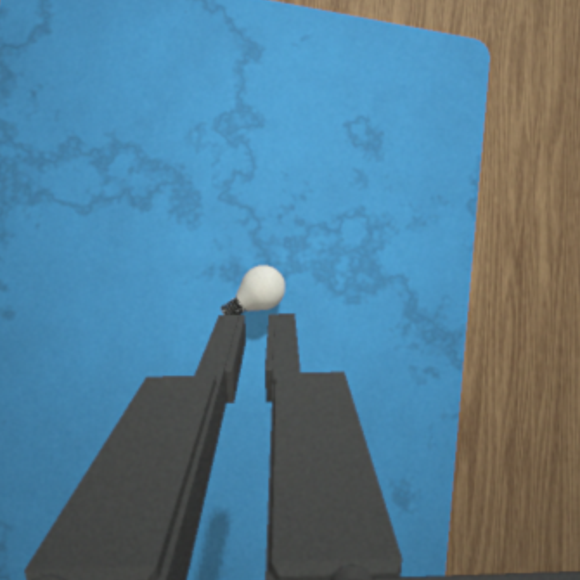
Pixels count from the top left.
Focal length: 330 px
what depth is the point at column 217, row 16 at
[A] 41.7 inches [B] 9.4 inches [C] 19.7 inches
[B]
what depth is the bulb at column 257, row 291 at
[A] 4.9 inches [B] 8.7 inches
[B]
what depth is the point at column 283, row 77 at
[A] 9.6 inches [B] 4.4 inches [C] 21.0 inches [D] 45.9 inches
[A]
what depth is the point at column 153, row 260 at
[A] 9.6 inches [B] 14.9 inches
[A]
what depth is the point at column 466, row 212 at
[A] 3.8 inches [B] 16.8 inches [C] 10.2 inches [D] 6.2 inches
[C]
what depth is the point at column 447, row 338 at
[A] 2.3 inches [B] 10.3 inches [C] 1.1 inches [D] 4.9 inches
[B]
